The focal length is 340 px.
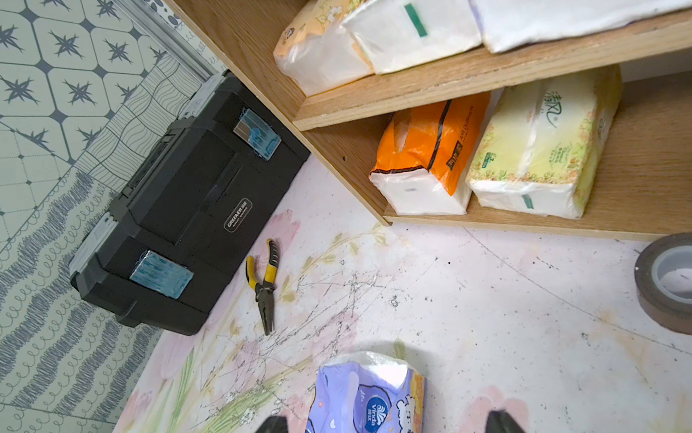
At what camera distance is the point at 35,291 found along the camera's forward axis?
0.617 m

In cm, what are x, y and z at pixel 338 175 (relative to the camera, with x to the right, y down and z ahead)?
(-0.5, -4.1, 37.3)

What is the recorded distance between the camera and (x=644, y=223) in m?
0.223

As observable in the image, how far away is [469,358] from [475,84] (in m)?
0.205

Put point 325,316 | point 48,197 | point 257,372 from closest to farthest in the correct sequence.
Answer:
point 325,316 → point 257,372 → point 48,197

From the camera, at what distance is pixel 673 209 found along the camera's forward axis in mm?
215

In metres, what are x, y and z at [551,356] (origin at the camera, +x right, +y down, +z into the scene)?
(0.156, 0.099, 0.236)

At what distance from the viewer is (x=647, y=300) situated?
196 millimetres

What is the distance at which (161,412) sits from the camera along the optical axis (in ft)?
1.785

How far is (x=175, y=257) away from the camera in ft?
1.806

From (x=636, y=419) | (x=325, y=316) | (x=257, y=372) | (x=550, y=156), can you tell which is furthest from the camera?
(x=257, y=372)

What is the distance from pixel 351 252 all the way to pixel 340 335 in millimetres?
106

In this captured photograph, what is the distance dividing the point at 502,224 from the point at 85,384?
2.447 ft

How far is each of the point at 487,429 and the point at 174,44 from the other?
948 mm

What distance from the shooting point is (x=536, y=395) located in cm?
22.9

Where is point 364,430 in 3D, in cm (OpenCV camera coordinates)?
(1.5, 15.5, 25.5)

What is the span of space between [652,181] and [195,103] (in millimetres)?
649

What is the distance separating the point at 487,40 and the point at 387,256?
26.3cm

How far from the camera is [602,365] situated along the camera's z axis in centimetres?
21.2

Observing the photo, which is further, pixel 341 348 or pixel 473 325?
pixel 341 348

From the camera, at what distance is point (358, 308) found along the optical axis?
0.390m

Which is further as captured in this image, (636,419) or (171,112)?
(171,112)

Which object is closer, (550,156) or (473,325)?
(550,156)
